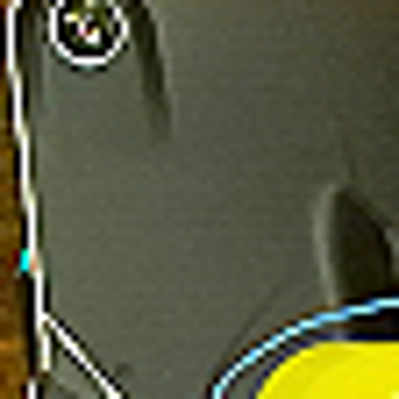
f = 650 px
1. how far away is the spot at (x=352, y=252) from the camera in this shot
[centimeters] Format: JSON
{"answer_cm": 44.1}
2. Depth reading at the spot at (x=31, y=103) in centimeters? Format: JSON
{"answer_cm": 43.5}
3. Q: distance between the spot at (x=352, y=252) and the spot at (x=217, y=124) in centimeters? Format: JSON
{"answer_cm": 12.8}
4. Taking depth into account, what's the distance between the spot at (x=31, y=103) and the spot at (x=53, y=345) in centimeters? Format: JSON
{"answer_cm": 16.3}
5. How far off is the spot at (x=210, y=323) from whoever took this picture in centimeters? Format: JSON
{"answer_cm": 41.8}
6. Tell me the distance from the viewpoint to the spot at (x=217, y=124). [centimeters] Format: JSON
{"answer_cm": 45.6}
7. 30 cm — is the spot at (x=53, y=345) closer than that to the camera? Format: JSON
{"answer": false}
